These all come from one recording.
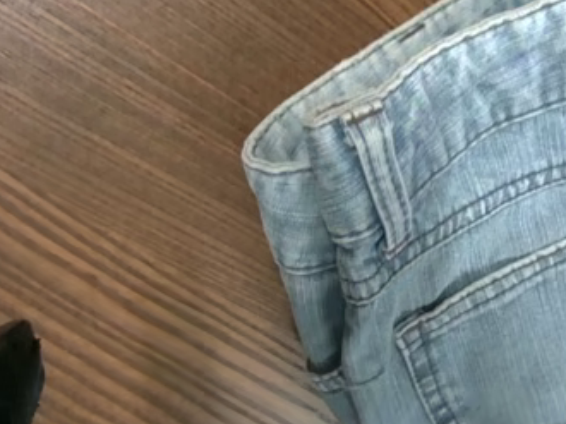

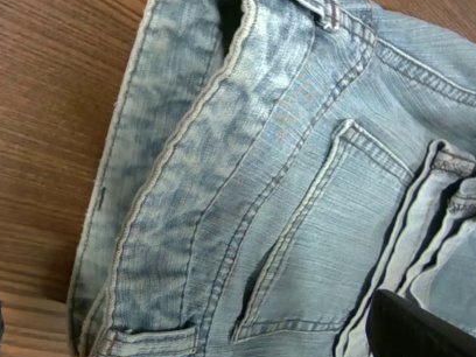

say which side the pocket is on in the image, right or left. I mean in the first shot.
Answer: Right
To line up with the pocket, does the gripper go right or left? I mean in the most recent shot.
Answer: Right
